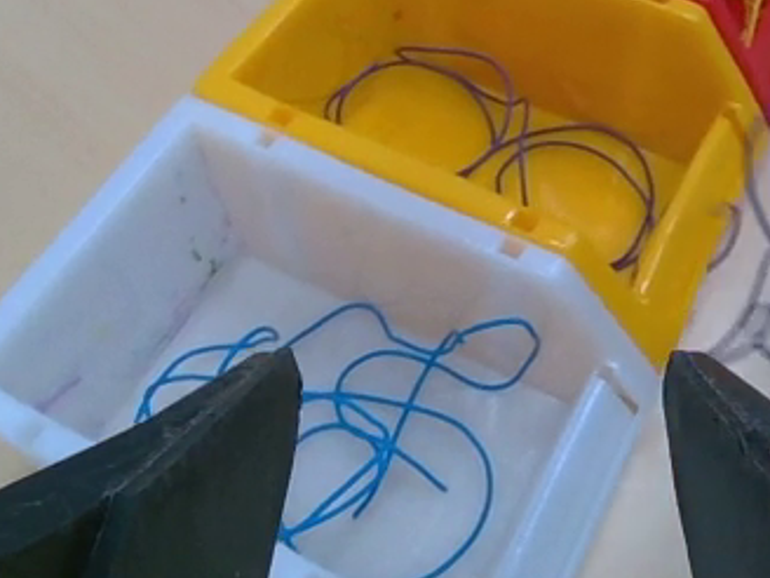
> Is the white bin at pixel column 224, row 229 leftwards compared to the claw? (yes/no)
yes
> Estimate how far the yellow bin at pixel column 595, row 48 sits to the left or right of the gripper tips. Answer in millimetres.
right by 37 millimetres
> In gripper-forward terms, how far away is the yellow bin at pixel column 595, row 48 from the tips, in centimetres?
~20.9 centimetres
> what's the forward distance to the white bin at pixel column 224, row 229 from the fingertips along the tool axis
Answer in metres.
~0.142 metres
